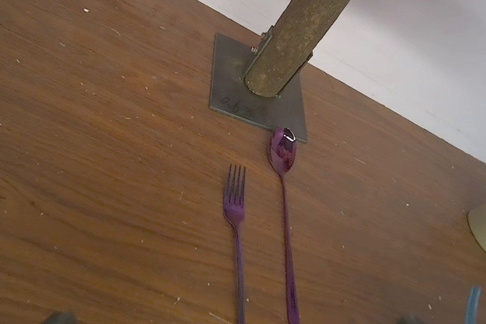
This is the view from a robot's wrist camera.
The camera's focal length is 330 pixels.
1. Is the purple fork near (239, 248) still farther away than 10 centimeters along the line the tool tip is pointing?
yes
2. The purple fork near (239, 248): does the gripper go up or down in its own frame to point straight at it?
down
